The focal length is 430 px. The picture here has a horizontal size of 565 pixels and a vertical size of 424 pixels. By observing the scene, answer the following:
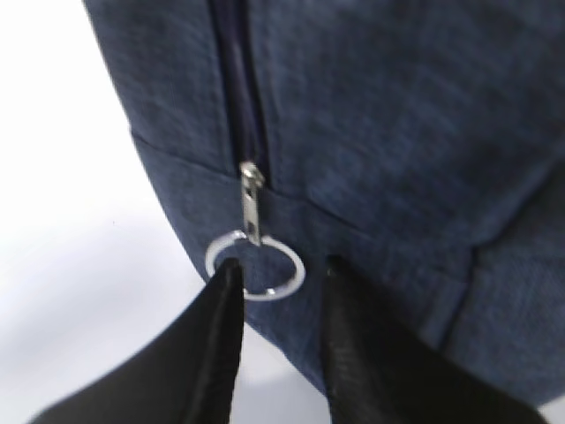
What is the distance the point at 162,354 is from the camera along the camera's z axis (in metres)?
0.07

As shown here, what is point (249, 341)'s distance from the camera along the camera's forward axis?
0.554 ft

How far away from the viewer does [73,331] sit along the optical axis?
0.18 meters

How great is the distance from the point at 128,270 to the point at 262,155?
123 millimetres

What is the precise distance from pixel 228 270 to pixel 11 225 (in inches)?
6.70

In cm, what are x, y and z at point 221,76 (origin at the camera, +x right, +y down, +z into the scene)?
(-1.3, -2.5, 9.0)

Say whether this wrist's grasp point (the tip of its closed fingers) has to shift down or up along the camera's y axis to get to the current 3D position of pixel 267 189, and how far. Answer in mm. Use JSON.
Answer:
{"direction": "up", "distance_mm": 27}

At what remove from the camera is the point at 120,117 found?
0.28 meters

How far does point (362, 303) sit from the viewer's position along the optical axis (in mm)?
93

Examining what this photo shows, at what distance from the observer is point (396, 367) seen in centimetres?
7.0

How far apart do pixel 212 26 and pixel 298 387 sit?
4.97 inches

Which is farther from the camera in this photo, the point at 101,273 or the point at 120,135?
the point at 120,135

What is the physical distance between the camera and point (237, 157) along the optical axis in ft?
0.35

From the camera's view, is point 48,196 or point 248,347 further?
point 48,196

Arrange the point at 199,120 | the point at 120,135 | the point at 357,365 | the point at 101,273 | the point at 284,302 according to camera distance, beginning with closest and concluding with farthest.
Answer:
the point at 357,365, the point at 199,120, the point at 284,302, the point at 101,273, the point at 120,135

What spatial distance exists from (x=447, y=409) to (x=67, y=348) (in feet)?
0.53

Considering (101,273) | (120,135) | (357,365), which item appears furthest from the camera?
(120,135)

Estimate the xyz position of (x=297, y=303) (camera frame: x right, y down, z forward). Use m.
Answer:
(0.004, 0.034, 0.136)

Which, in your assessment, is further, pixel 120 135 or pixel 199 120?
pixel 120 135

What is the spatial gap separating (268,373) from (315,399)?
0.062 feet

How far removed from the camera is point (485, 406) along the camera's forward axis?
0.191 ft

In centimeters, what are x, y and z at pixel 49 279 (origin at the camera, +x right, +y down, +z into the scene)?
(-10.7, 3.8, 19.8)

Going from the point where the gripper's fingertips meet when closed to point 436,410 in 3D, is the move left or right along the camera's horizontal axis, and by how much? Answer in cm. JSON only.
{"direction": "right", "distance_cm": 2.1}

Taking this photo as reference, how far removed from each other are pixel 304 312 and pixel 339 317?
44 mm

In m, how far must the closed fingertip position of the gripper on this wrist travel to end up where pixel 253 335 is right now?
0.06

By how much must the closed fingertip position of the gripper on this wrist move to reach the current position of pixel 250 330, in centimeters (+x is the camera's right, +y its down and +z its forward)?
(-1.2, 2.8, 5.0)

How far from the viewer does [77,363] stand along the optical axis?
0.17m
